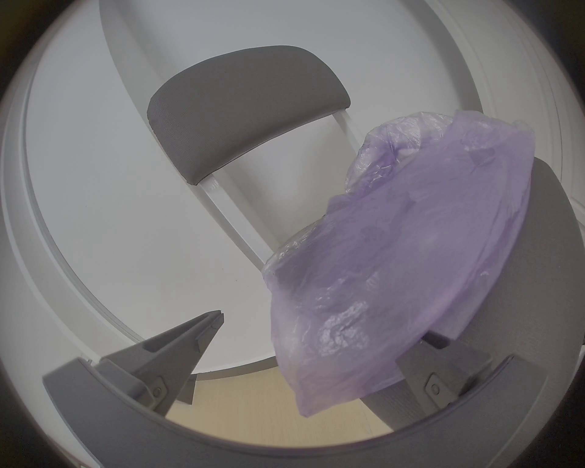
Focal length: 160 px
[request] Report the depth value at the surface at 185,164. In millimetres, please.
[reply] 183 mm
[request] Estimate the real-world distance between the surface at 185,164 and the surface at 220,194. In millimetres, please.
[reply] 68 mm
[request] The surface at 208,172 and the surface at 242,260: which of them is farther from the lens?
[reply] The surface at 242,260
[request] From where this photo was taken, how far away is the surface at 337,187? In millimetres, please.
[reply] 549 mm
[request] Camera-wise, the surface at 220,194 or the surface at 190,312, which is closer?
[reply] The surface at 220,194
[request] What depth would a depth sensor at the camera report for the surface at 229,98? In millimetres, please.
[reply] 182 mm
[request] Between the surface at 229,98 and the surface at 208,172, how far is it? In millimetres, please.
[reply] 122 mm
